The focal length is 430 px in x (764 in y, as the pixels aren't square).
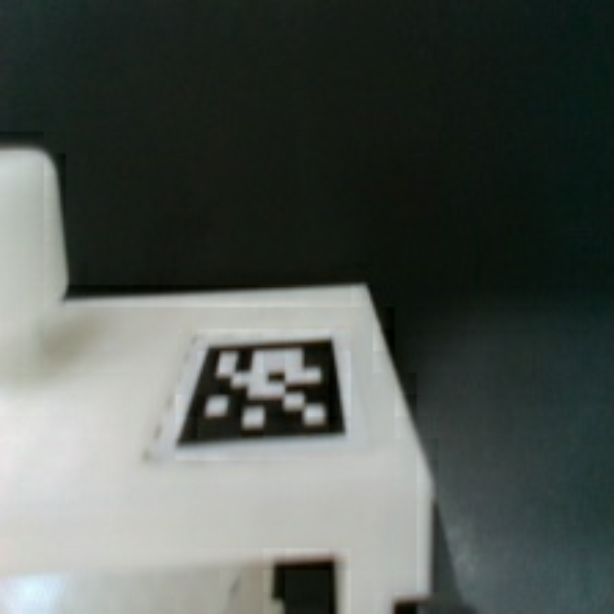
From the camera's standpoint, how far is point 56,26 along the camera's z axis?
8.2 centimetres

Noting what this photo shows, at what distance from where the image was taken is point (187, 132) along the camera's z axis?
84mm

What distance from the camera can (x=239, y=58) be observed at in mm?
82

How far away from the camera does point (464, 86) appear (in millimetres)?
84

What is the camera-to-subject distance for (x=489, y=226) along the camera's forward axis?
3.47 inches

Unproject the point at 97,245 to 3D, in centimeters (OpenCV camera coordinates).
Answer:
(-4.3, -0.6, 8.8)

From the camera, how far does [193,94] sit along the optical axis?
0.274 ft

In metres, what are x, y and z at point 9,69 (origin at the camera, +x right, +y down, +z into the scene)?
(-0.058, -0.025, 0.083)

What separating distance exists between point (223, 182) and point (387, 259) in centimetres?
3.4

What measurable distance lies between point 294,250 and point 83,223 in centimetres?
4.2

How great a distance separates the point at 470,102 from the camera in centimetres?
8.4

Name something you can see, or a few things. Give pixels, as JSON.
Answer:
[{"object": "knob", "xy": [23, 234]}]

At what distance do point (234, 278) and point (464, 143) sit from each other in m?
0.048

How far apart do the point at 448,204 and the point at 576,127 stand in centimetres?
2.6

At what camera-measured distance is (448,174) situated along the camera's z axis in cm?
8.6
